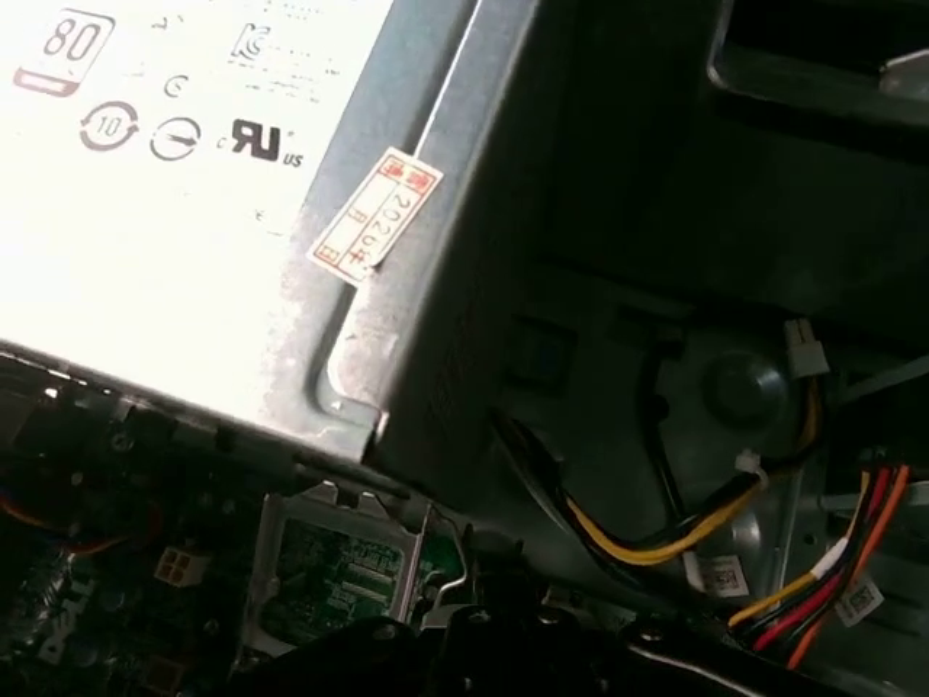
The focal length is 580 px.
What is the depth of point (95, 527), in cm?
18.8
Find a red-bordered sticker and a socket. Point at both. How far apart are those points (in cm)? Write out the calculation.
Red-bordered sticker: pixel (375, 217), depth ≈ 5.8 cm
Socket: pixel (341, 574), depth ≈ 18.3 cm
Gap in the image plane ≈ 8.9 cm
Depth gap = 18.3 − 5.8 = 12.5 cm
Distance = √(gap in the image plane² + depth gap²) = √(8.9² + 12.5²) = 15.3 cm
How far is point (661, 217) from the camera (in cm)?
16.4
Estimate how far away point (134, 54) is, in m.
0.066
